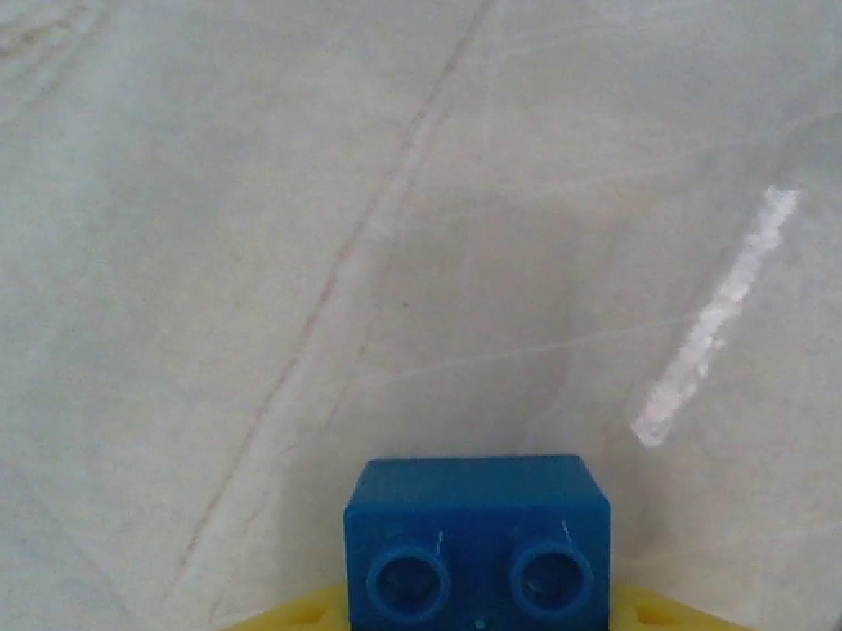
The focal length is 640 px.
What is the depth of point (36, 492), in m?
0.09
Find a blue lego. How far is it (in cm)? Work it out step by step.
Pixel: (479, 556)
Edge pixels: (350, 603), (609, 597)
Size in pixels = sqrt((609 - 350)**2 + (603 - 597)**2) = 259 px
Actual size ~ 3.1 cm
Distance = focal length * actual size / size in pixels = 640 * 3.1 / 259 = 7.7 cm
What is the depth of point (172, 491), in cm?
9.4
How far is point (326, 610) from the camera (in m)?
0.08
